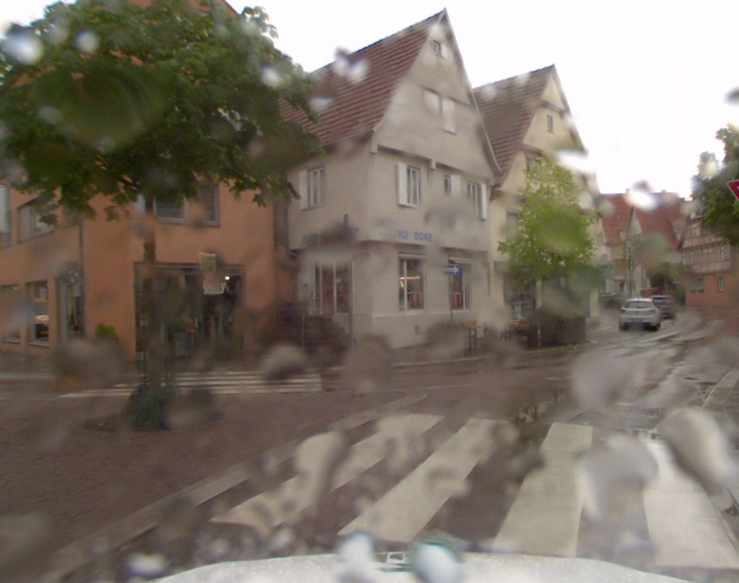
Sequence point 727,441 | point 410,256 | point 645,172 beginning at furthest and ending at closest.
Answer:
point 410,256, point 645,172, point 727,441

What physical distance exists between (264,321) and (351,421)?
1463 cm

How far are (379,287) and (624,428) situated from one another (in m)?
13.5

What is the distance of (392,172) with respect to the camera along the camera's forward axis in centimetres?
2129

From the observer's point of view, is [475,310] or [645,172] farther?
[475,310]

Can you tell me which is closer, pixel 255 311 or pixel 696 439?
pixel 696 439

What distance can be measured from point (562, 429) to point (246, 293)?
51.8 feet

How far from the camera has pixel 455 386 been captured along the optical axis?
11866 mm

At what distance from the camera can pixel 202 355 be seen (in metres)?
21.2

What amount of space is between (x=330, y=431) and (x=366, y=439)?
2.09 feet

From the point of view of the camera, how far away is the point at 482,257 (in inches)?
1022

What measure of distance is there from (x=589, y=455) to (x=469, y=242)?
60.8 ft

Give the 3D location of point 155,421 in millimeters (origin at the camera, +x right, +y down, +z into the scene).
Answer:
(-2734, 1660, 8531)

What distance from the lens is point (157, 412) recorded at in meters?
8.71

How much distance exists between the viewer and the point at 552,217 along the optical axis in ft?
70.9

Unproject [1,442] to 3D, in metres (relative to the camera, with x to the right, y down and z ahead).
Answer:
(-2.14, 0.87, 3.89)

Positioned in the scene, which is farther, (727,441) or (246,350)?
(246,350)

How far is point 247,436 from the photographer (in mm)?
7440

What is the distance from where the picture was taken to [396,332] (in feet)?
70.6

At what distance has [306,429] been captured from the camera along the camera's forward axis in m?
7.86

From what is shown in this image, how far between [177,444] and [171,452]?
0.32 metres

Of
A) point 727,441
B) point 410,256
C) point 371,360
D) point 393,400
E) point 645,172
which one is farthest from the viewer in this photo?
point 410,256

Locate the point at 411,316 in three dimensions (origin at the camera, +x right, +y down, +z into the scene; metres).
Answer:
(1.46, 0.84, 22.12)
